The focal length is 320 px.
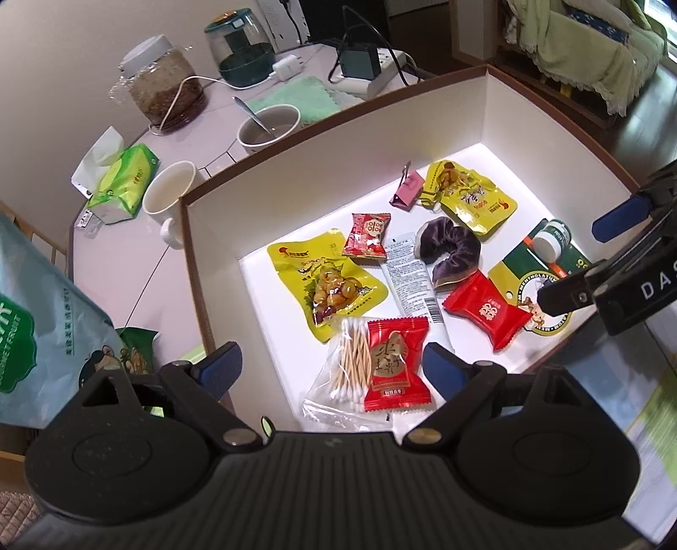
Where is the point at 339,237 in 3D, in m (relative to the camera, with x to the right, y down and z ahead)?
(0.007, -0.034, 0.327)

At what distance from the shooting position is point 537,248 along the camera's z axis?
26.0cm

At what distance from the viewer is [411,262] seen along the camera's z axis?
287mm

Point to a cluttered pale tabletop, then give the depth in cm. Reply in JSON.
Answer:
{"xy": [127, 270], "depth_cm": 40.6}

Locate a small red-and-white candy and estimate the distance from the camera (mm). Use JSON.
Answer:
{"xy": [367, 235], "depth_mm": 299}

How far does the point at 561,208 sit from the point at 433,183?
0.145 m

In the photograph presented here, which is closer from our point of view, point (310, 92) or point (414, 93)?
point (414, 93)

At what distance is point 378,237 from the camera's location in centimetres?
29.7

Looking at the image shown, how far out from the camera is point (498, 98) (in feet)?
0.883

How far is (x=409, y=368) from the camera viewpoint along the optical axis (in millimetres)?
217

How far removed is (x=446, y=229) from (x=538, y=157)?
0.457 feet

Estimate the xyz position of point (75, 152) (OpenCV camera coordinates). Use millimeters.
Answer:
(-893, -409, 766)

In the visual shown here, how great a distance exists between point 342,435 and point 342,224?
0.949ft

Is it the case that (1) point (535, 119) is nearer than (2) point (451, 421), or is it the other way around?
(2) point (451, 421)

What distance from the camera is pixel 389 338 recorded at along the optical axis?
23.4 centimetres

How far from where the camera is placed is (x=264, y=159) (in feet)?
0.844

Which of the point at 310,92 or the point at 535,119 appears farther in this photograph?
the point at 310,92

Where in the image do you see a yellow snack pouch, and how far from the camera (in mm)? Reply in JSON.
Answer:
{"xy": [326, 283], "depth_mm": 290}

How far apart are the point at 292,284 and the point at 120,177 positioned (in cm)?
39.1

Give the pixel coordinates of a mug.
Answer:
(171,196)

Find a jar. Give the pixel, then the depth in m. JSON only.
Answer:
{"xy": [163, 84], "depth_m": 0.476}

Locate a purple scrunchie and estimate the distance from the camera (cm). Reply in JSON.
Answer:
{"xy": [450, 251], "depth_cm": 27.3}

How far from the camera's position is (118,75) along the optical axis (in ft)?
2.282
